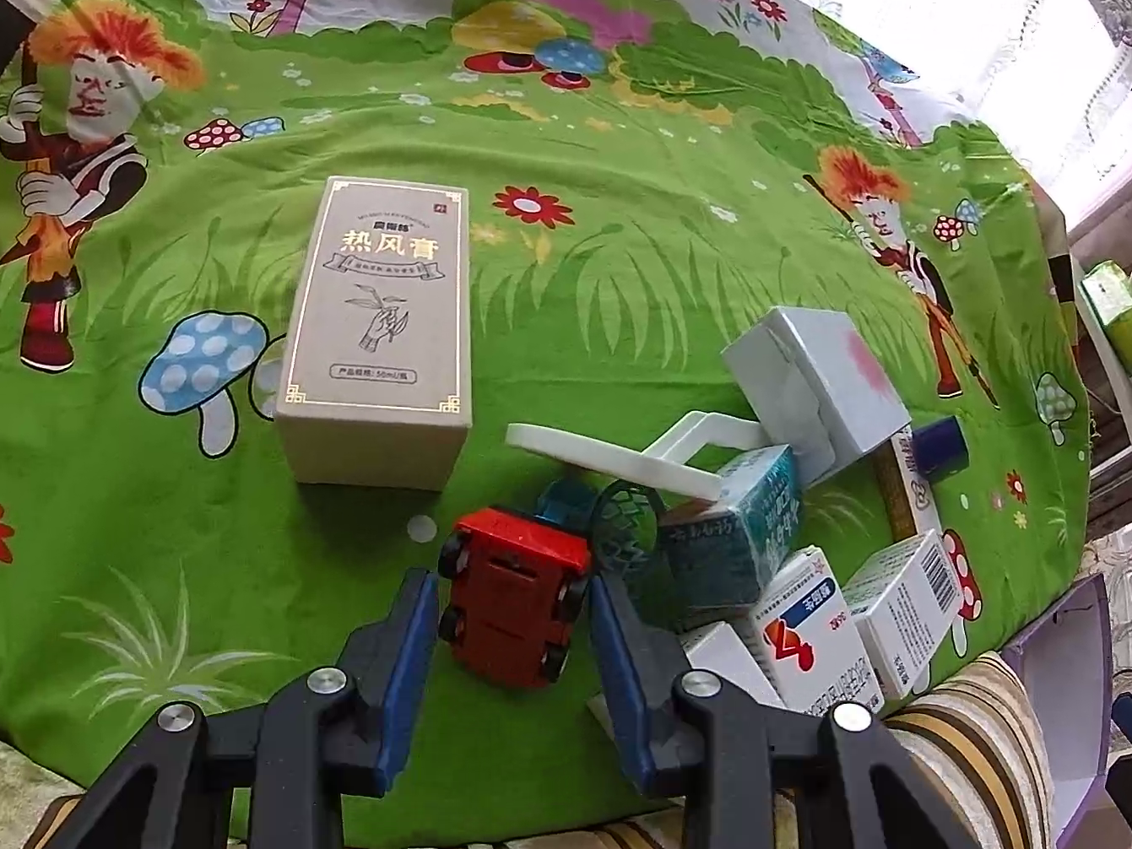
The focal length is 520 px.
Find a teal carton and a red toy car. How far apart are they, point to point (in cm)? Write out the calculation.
Teal carton: pixel (739, 522), depth ≈ 12.9 cm
Red toy car: pixel (509, 611), depth ≈ 13.5 cm
Offset in the image plane ≈ 6.6 cm
Depth offset = 13.5 − 12.9 = 0.6 cm
Total distance = √(offset in the image plane² + depth offset²) = √(6.6² + 0.6²) = 6.6 cm
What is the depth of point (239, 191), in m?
0.218
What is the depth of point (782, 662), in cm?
13.2
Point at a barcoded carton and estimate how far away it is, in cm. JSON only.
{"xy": [900, 607], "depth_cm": 14.7}
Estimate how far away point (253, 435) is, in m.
0.166
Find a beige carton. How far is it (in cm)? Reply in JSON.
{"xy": [381, 320], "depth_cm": 13.8}
